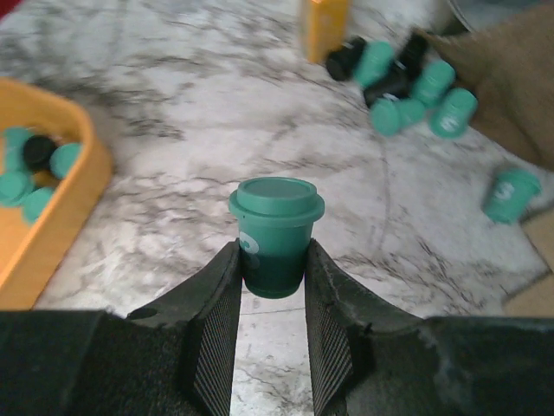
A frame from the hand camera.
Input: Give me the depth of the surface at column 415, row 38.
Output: 13.2 inches
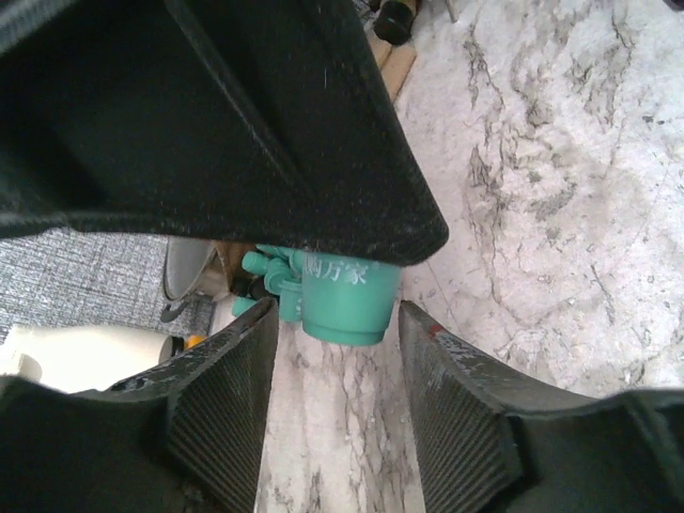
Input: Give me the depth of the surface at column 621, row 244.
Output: 9.1 inches
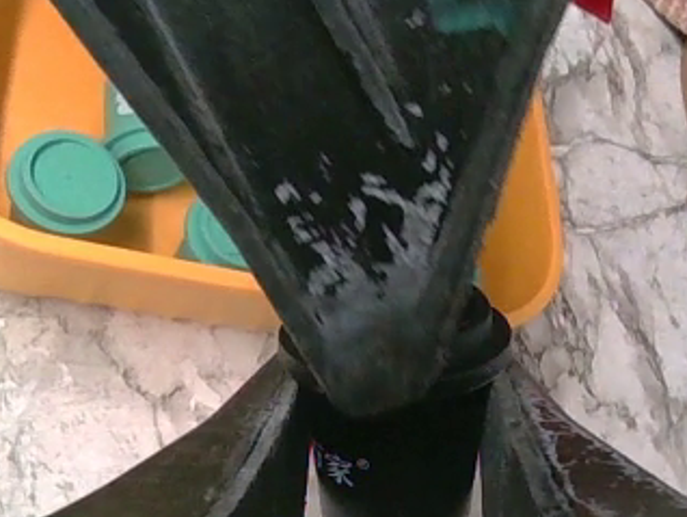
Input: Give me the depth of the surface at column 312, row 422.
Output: 5.2 inches
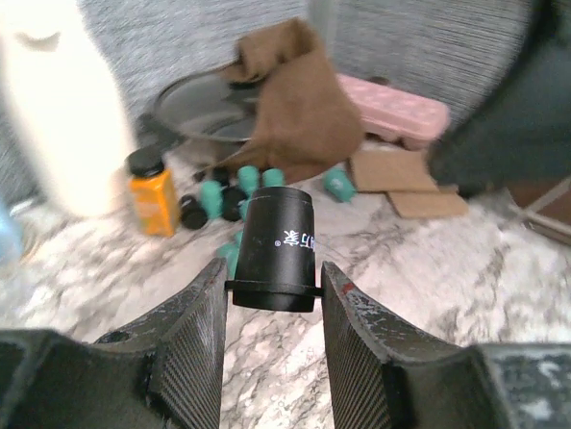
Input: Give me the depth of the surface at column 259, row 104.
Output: 20.9 inches
